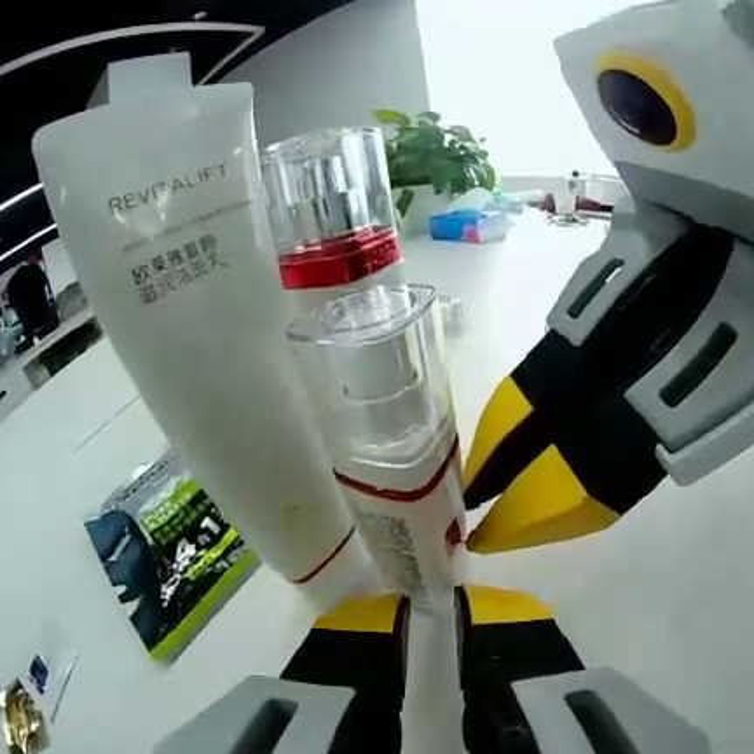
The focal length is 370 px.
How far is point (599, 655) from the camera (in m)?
0.111
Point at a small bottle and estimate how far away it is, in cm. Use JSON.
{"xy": [370, 349], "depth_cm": 6.9}
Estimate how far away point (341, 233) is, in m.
0.101
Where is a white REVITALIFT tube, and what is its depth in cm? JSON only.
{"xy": [152, 184], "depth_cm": 5.0}
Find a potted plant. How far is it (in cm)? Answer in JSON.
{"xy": [437, 161], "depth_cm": 71.5}
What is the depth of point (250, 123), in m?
0.066
